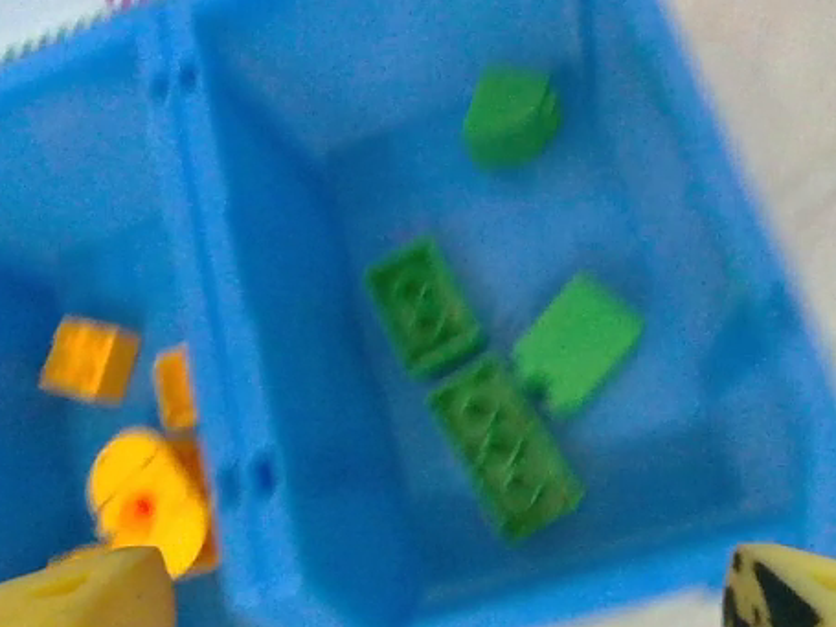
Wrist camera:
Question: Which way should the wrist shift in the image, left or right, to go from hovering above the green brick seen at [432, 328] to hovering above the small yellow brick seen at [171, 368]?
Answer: left

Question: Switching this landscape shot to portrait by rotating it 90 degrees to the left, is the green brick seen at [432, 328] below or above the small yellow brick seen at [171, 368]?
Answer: above

